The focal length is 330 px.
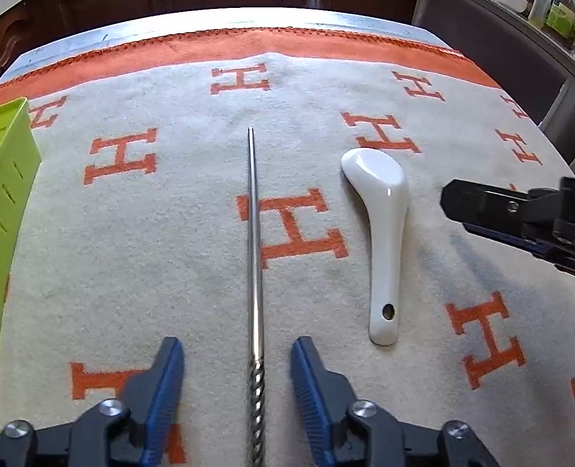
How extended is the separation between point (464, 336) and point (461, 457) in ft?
0.307

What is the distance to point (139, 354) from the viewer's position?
4.52 inches

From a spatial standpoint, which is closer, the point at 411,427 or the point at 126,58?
the point at 411,427

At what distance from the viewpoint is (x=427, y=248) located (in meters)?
0.165

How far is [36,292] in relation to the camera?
0.121 meters

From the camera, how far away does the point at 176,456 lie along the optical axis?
9.4cm

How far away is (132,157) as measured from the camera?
0.178 m

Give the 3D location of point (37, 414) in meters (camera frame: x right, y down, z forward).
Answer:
(-0.102, 0.075, 0.090)

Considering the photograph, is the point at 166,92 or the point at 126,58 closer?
the point at 166,92

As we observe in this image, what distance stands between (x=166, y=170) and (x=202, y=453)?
0.146 meters

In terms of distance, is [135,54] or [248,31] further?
[248,31]

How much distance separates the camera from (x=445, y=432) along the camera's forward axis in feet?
0.216

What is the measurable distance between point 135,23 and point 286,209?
1.270 ft

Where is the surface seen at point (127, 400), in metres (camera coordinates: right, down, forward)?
(-0.043, 0.046, 0.072)

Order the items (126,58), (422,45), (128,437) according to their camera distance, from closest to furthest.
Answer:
(128,437) → (126,58) → (422,45)

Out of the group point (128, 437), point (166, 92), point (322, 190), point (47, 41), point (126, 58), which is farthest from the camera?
point (47, 41)

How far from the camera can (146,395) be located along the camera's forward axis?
0.075 meters

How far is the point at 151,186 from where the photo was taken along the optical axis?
166mm

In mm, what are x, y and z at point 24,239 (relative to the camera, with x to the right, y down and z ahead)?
(-145, 0, 137)

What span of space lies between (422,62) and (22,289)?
0.430 m

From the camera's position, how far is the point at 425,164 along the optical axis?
20.7 cm

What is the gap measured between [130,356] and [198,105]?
0.174 metres

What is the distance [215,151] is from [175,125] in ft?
0.134
